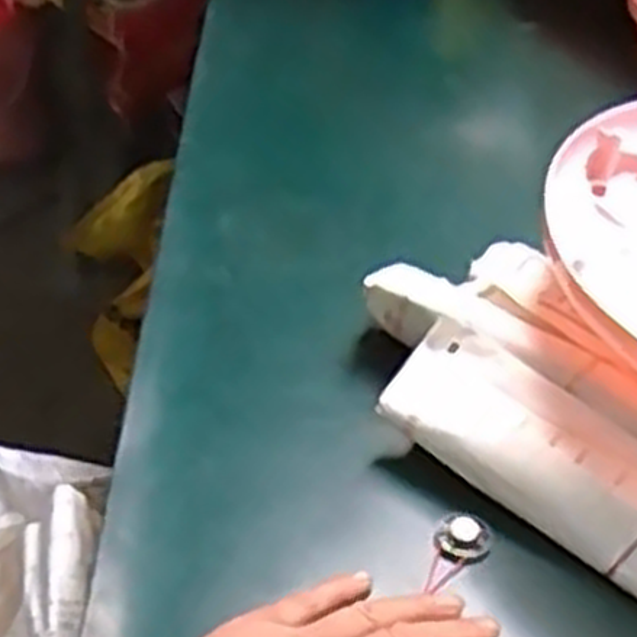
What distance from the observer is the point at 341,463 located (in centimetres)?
61.4

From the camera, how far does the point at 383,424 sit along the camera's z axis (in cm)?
63.4

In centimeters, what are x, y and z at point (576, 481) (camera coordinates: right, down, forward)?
(12.7, 8.1, 57.1)

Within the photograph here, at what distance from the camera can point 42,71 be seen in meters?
1.814

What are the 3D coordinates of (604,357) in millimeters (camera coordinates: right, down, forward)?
(147, 22, 608)

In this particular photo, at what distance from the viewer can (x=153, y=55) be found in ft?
5.460

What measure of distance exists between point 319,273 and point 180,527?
0.743ft

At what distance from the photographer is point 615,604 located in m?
0.570

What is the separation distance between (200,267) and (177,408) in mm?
126

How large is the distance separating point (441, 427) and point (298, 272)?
18.3 cm

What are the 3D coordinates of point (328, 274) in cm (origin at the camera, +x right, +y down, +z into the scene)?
(0.6, -2.6, 74.0)

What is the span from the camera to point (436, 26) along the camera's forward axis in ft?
3.359

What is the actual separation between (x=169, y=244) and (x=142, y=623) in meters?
0.277

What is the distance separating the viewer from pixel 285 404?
0.641 meters

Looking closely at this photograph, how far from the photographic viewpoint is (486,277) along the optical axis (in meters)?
0.698

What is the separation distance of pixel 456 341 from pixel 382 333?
0.223 feet

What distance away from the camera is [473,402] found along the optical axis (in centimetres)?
59.7

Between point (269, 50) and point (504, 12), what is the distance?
23.2 centimetres
